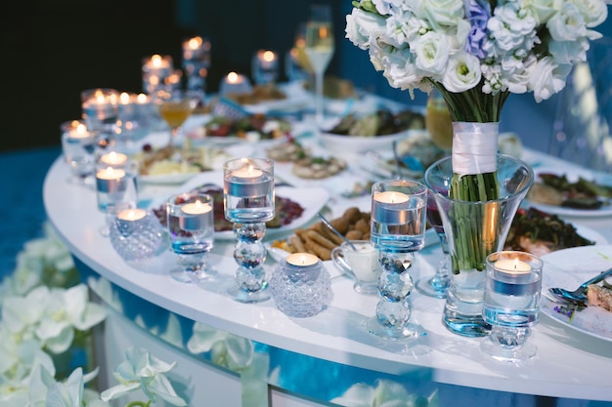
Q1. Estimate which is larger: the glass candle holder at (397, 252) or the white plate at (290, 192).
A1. the white plate

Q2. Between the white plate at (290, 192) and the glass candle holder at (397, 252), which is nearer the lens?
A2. the glass candle holder

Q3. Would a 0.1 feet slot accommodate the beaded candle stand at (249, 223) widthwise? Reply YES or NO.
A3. NO

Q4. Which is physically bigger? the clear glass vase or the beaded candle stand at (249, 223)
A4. the clear glass vase

